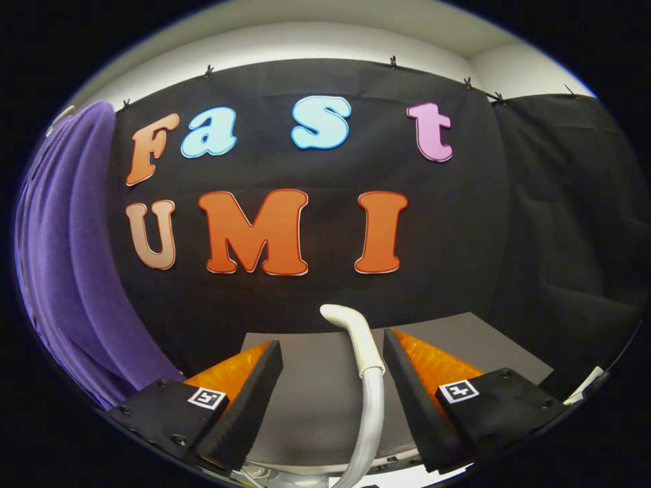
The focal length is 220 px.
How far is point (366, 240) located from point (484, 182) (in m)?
0.624

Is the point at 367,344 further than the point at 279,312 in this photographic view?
No

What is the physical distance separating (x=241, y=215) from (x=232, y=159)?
0.741ft

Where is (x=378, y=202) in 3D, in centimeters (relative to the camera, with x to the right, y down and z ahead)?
(18.0, -16.7, 74.3)

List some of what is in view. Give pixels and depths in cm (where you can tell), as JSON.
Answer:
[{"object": "purple garment", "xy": [72, 257]}, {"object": "grey tabletop", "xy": [315, 392], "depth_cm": 25.4}, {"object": "pale grey hose", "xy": [372, 420]}]

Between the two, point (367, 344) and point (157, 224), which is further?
point (157, 224)

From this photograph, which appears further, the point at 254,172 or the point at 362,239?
the point at 362,239

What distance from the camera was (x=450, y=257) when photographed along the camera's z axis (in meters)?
0.809

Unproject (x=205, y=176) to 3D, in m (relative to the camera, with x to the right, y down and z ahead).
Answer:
(-0.415, -0.271, 0.657)

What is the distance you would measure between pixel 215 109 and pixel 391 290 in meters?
1.063

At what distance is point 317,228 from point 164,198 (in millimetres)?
596

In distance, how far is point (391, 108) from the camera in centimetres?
67.0

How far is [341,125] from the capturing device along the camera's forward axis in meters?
0.671

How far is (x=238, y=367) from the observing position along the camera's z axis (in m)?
0.101

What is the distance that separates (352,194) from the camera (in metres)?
0.728

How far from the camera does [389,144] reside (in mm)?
700

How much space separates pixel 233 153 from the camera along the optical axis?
65.4 cm

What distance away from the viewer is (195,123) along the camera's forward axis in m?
0.611
